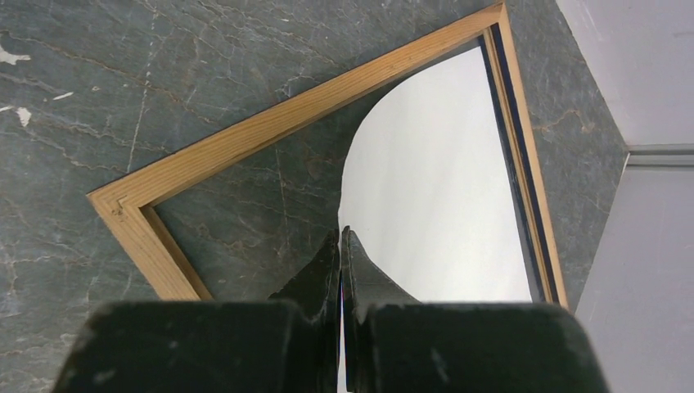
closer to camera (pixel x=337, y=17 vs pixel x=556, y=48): pixel x=337, y=17
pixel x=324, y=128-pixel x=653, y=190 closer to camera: pixel x=324, y=128
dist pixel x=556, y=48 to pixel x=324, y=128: 12.3 inches
